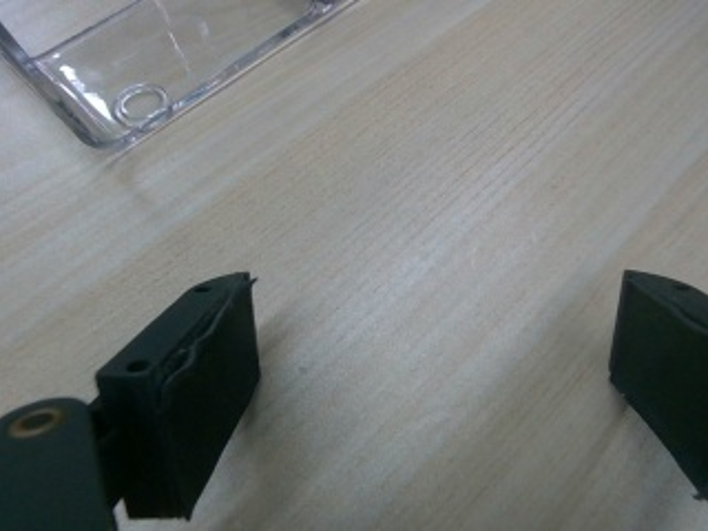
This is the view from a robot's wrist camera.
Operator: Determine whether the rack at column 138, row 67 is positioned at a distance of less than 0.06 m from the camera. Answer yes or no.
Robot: No.
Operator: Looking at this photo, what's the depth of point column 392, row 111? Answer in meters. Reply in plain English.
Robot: About 0.145 m from the camera.
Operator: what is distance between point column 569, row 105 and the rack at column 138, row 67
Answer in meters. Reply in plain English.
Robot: 0.137 m
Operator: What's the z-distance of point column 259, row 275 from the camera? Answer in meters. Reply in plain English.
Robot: Approximately 0.124 m.
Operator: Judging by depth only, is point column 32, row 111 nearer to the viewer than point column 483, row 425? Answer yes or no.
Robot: No.
